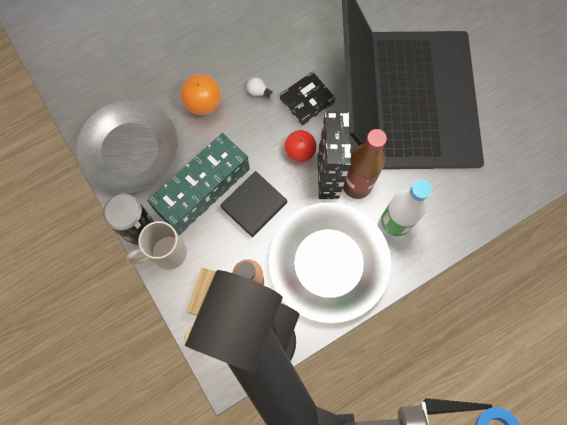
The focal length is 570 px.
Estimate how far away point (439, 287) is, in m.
1.75
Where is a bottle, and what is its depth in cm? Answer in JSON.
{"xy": [404, 211], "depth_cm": 94.2}
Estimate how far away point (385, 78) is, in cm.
117.6
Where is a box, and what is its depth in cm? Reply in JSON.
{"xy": [333, 154], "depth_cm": 93.6}
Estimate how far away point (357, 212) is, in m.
1.09
